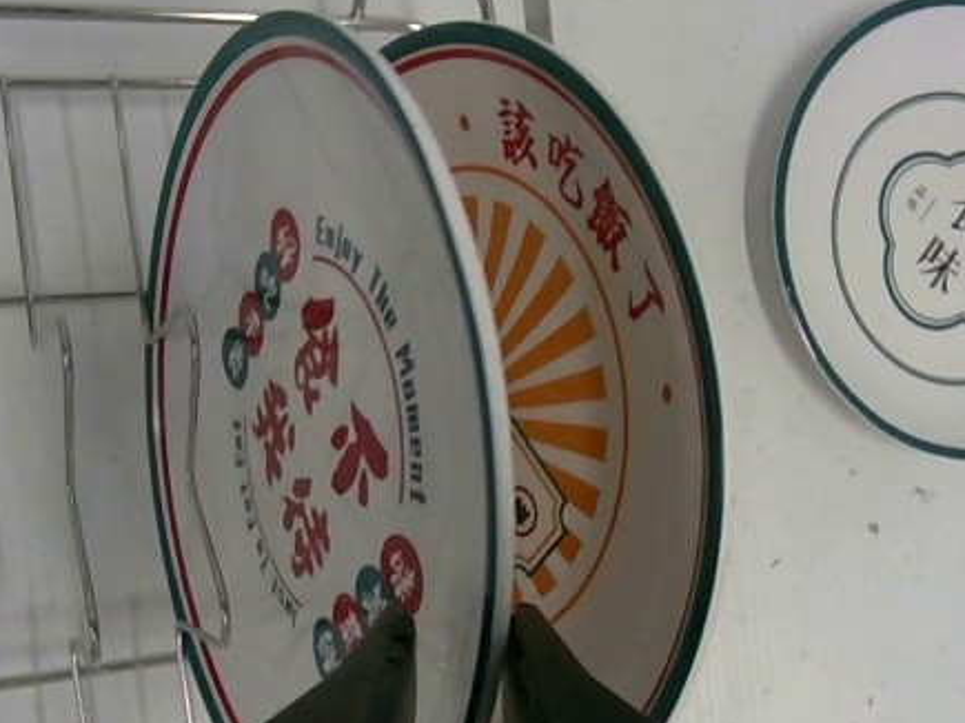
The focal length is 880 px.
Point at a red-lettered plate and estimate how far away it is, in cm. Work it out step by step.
Position in the image: (604, 347)
Endpoints: (509, 32), (670, 707)
Span in the image = sqrt((670 - 509)**2 + (707 - 32)**2) = 694 px
True span ~ 12.2 cm
Depth = focal length * true span / span in the image = 880 * 12.2 / 694 = 15.5 cm
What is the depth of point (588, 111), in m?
0.146
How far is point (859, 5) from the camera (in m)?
0.333
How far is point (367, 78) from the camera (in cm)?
14.6
